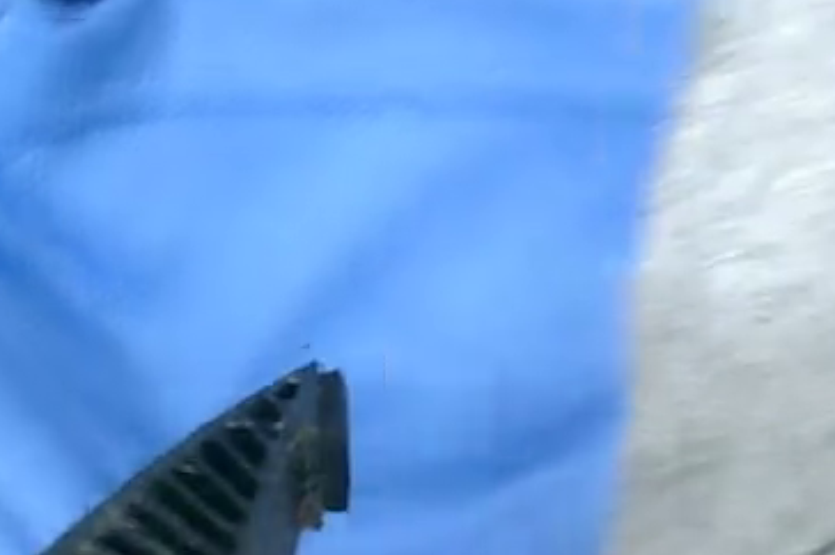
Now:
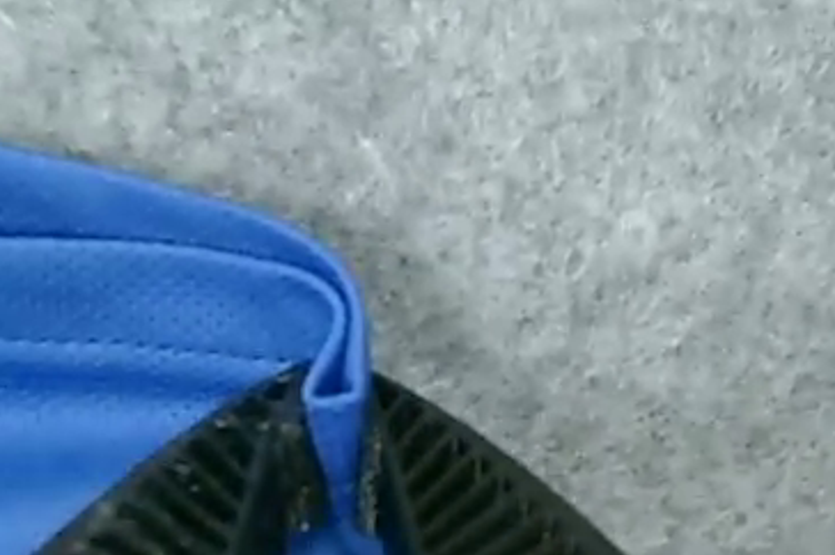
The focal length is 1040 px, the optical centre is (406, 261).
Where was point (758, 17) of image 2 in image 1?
out of view
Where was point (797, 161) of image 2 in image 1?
out of view
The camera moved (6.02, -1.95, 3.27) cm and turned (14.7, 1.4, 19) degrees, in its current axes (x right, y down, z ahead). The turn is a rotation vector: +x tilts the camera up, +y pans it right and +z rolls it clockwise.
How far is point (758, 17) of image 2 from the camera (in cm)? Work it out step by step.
Match in image 1: out of view, so can't triangulate
Depth ≈ 13.0 cm
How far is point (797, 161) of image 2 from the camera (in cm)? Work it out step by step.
Match in image 1: out of view, so can't triangulate
Depth ≈ 13.3 cm
